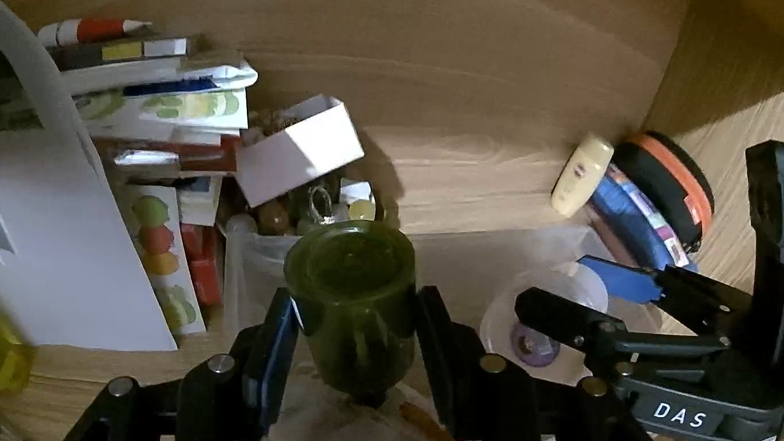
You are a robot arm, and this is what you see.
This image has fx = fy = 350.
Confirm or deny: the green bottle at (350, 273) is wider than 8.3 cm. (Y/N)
N
